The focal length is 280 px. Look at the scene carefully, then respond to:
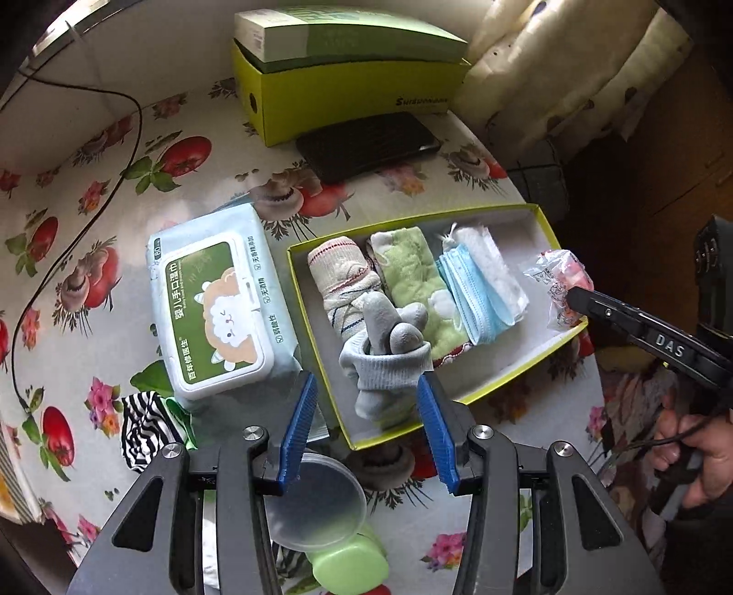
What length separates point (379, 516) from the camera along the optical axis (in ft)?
0.629

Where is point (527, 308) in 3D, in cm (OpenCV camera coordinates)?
(15.8, 0.1, 24.1)

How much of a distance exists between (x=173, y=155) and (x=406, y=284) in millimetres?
303

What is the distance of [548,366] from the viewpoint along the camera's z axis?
259 millimetres

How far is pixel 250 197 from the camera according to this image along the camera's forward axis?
24.2cm

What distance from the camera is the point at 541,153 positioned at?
0.539 metres

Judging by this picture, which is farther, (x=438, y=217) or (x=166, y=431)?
(x=438, y=217)

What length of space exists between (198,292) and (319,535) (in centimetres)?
16.8

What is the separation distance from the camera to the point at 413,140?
0.291m

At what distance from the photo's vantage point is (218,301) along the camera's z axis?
0.489 feet

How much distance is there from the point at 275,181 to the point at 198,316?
6.72 inches

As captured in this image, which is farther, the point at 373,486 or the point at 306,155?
the point at 306,155

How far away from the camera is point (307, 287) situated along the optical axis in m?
0.211

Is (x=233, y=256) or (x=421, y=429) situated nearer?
(x=233, y=256)

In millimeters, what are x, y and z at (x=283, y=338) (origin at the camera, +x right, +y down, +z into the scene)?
(-47, 18, 158)

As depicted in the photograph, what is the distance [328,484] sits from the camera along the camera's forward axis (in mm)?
142

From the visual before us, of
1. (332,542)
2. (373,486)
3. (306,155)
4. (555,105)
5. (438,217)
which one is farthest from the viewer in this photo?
(555,105)

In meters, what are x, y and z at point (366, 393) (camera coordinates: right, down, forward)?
(0.001, 0.054, 0.170)

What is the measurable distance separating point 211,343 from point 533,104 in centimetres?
52.8

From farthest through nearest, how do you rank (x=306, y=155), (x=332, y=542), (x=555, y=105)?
1. (x=555, y=105)
2. (x=306, y=155)
3. (x=332, y=542)

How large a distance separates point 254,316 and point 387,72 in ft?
0.938

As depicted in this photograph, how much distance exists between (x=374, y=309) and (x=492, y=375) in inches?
6.02

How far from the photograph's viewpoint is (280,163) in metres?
0.259
